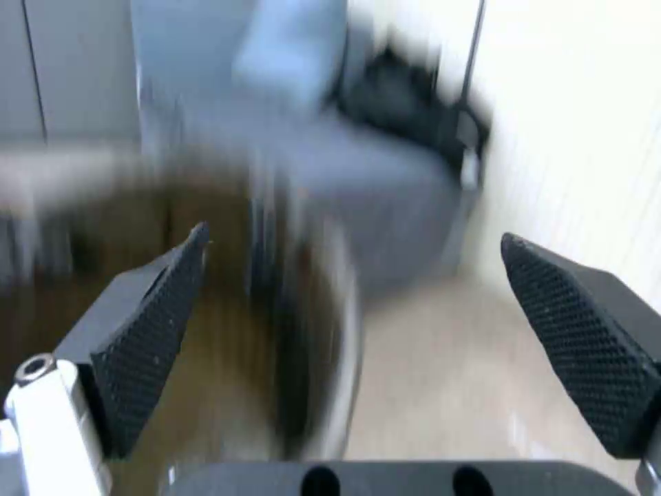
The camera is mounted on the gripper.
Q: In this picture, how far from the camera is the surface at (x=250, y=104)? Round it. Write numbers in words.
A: one hundred twenty centimetres
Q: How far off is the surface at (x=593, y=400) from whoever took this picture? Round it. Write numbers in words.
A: eight centimetres
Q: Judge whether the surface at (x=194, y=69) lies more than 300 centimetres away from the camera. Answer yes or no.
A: no
